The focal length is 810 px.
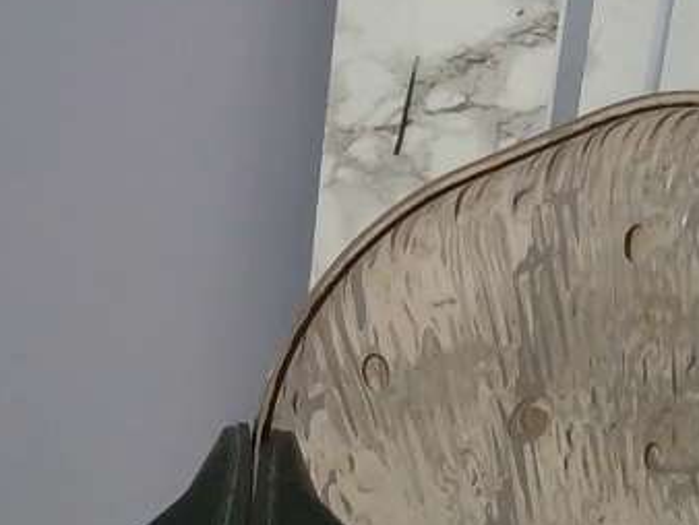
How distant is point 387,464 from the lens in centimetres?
16.5

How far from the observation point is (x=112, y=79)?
451 millimetres

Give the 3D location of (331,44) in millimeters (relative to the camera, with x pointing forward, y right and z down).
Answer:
(515, -12, -133)

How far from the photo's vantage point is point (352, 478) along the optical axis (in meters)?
0.16

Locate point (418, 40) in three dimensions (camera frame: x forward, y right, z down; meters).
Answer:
(0.426, 0.034, -0.111)

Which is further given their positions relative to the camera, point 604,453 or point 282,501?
point 604,453

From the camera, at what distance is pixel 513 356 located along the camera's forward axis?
0.18 meters

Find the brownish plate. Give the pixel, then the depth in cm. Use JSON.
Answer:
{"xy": [561, 360], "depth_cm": 18.4}

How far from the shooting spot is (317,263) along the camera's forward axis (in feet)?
1.64

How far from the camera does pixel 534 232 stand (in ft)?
0.58

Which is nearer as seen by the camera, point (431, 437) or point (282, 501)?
point (282, 501)

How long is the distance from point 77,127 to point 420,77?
0.612 ft

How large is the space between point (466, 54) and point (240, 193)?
173mm

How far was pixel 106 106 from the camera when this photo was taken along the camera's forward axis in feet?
1.48

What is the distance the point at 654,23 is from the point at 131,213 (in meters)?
0.29

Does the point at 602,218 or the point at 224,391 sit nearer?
the point at 602,218

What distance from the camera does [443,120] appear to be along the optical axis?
1.348ft

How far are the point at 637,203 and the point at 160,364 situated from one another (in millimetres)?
367
